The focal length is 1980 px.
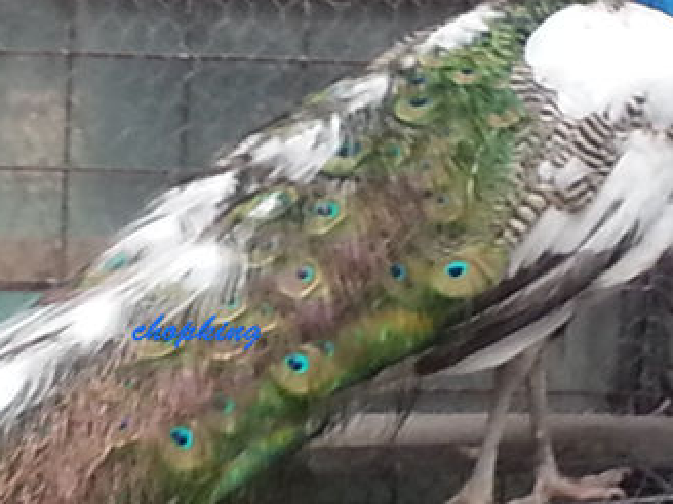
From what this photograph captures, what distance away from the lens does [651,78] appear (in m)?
2.31

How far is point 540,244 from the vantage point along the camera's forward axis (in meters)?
2.27

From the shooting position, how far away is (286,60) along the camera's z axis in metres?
2.70

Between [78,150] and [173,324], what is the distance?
629 mm

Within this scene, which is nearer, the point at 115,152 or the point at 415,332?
the point at 415,332

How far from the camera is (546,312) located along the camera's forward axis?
2301mm

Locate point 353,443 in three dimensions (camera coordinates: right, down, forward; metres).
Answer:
(0.02, 0.25, 2.61)

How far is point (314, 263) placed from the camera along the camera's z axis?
217cm

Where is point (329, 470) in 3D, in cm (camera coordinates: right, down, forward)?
(-1, 28, 255)

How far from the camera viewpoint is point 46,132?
2.66 meters

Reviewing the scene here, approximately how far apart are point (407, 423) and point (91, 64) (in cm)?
65

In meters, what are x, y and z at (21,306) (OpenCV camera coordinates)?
(-0.43, 0.07, 2.68)

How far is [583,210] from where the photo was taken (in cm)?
228

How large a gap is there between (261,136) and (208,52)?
351mm

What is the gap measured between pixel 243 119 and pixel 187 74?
99 mm

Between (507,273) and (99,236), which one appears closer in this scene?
(507,273)

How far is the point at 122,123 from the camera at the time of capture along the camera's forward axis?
268 centimetres

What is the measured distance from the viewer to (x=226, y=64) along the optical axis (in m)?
2.70

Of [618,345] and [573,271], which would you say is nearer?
[573,271]

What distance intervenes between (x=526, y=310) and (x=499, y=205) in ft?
0.41

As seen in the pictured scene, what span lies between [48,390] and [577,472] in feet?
2.81
